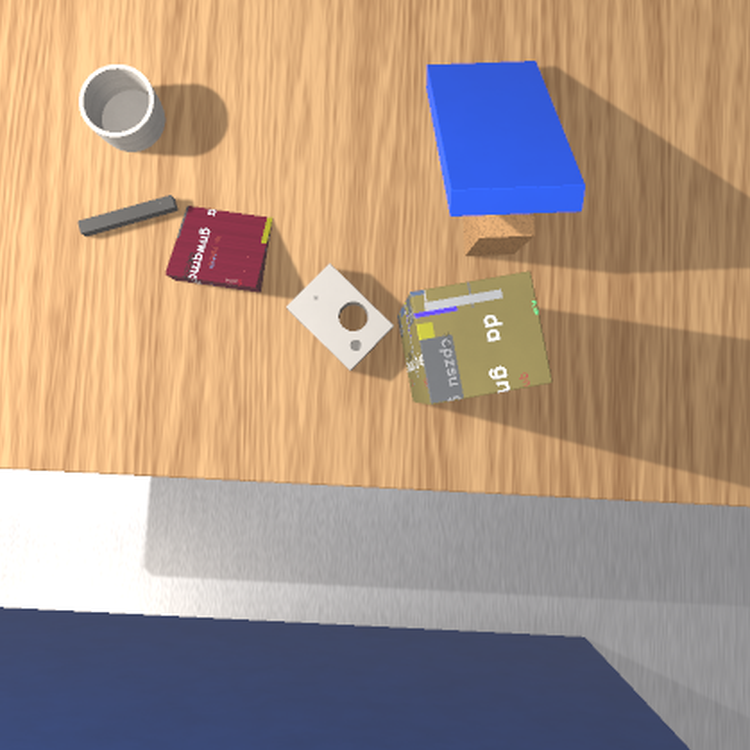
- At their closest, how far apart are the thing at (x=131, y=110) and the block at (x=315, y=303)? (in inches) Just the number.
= 9.1
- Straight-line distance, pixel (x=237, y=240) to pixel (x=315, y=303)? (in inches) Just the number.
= 4.3
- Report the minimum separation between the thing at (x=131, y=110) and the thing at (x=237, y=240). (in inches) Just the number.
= 3.0
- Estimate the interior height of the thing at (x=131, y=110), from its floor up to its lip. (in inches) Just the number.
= 2.5
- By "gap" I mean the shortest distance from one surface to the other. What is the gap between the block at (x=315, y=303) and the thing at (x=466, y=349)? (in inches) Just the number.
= 0.3
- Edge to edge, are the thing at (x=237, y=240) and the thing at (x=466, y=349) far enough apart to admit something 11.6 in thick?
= No
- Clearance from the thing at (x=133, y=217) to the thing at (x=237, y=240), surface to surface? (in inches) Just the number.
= 0.3
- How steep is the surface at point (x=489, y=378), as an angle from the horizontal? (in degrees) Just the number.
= 0
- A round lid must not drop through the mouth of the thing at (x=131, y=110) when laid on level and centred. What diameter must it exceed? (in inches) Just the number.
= 2.6
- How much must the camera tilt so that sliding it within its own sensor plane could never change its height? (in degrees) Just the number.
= 2
